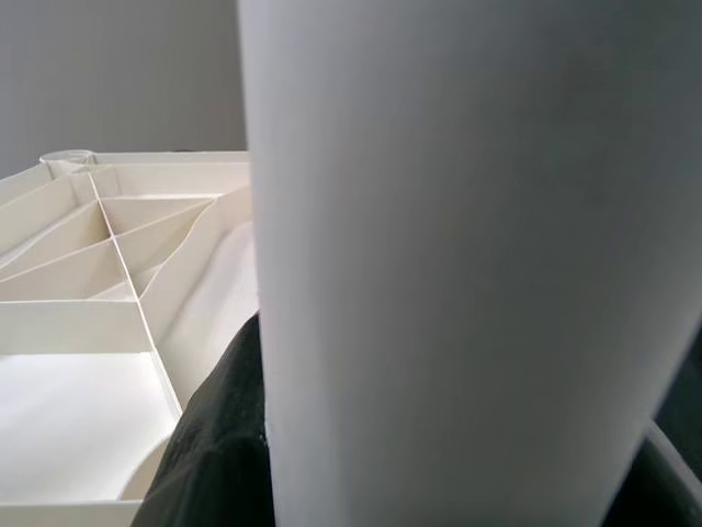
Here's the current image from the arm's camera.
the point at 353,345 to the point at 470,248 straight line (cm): 1.8
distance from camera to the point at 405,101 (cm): 4.3
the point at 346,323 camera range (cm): 5.3
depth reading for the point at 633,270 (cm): 4.9
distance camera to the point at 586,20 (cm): 3.8
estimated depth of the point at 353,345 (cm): 5.3
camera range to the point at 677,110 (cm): 4.2
